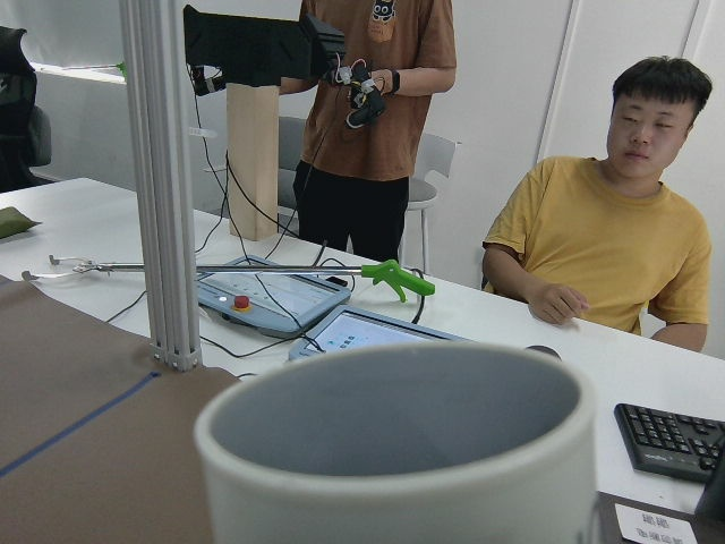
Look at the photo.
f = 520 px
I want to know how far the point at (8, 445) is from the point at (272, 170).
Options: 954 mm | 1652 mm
954 mm
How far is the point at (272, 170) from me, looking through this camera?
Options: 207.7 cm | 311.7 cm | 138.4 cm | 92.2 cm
138.4 cm
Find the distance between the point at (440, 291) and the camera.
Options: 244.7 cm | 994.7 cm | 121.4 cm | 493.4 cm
121.4 cm
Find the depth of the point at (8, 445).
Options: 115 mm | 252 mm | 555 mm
555 mm
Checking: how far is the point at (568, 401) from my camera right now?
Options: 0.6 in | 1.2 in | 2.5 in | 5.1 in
5.1 in
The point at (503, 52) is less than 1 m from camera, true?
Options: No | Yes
No
